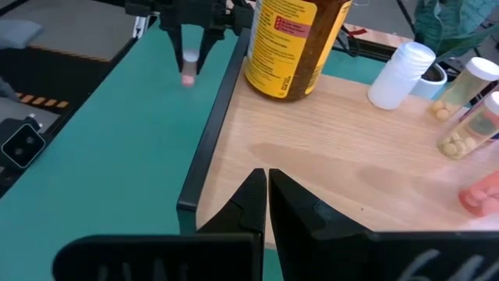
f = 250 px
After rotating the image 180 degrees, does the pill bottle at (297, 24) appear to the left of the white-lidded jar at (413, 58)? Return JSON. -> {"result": "no"}
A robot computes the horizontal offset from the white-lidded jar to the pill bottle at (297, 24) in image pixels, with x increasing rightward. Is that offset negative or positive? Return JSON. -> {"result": "negative"}
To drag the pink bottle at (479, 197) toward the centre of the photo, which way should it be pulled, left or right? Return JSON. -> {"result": "left"}
